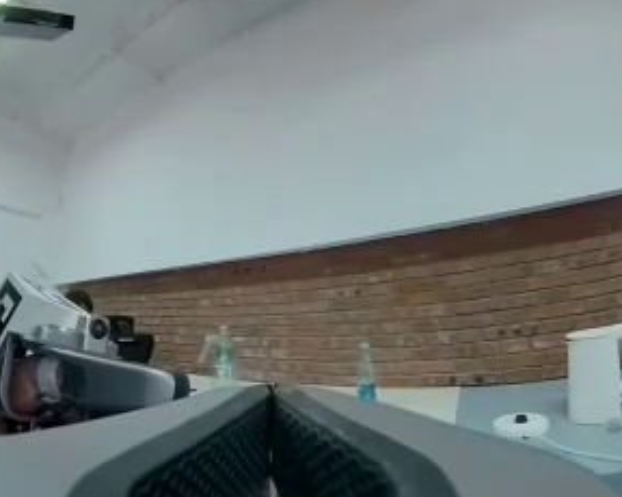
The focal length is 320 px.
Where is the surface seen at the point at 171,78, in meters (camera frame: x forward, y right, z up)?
(2.283, -1.110, 1.369)

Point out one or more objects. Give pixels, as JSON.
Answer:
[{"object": "kettle", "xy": [601, 377]}]

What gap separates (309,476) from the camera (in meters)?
0.082

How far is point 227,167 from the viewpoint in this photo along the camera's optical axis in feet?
6.024

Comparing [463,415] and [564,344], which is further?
[564,344]

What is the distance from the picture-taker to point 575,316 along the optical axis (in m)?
1.100

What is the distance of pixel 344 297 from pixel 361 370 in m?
0.477

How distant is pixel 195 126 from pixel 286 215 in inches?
40.77

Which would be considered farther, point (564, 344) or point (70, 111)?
point (70, 111)

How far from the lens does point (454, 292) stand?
132.6 centimetres

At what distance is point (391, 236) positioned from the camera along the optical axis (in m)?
1.419

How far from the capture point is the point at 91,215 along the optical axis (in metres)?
2.502

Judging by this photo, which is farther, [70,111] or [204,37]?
[70,111]

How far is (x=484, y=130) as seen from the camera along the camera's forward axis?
48.58 inches

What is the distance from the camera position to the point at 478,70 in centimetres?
126.8

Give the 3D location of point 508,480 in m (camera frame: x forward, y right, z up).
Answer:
(0.054, 0.040, -0.047)

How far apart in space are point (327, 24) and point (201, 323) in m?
1.941

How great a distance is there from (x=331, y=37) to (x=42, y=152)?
10.448 feet
